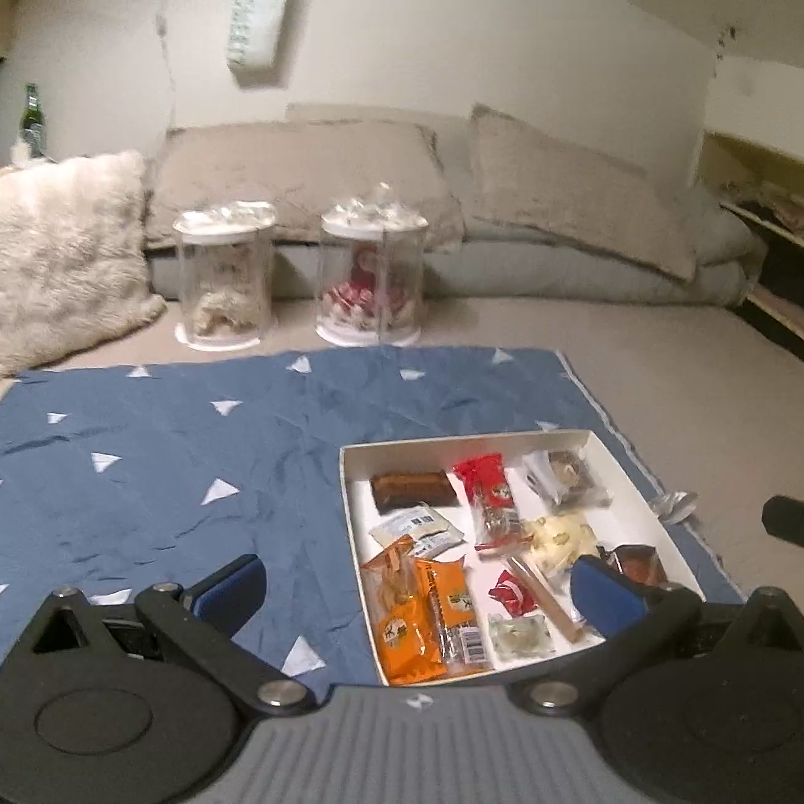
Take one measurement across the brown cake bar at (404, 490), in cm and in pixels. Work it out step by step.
True size ≈ 9.0 cm
Endpoints: (372, 495), (451, 485)
Size in the image = √((451 - 372)² + (495 - 485)²) = 80 px
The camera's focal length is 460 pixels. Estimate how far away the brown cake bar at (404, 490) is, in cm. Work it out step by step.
Distance from the camera = focal length × true size / size in the image = 460 × 9.0 / 80 = 51.8 cm
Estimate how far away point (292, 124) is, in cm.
92.2
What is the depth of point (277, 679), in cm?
6.4
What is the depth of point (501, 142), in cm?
100.4
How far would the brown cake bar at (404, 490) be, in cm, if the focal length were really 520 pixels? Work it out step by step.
Distance from the camera = focal length × true size / size in the image = 520 × 9.0 / 80 = 58.5 cm
